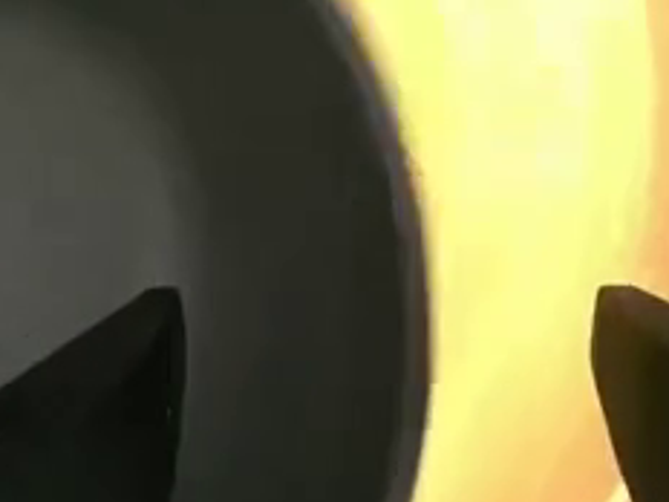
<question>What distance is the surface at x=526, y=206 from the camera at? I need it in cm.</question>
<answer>Approximately 17.0 centimeters.</answer>
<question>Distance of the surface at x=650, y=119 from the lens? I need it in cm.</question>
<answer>The surface at x=650, y=119 sits about 16.4 centimeters away.</answer>
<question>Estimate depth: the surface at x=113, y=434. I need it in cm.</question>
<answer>It's 7.9 centimeters away.</answer>
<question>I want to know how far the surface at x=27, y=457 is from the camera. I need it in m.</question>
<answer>It's 0.067 meters away.</answer>
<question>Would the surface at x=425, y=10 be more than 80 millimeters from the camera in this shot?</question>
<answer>yes</answer>
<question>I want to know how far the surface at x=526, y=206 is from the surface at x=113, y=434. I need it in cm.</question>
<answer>10.8 centimeters or so.</answer>
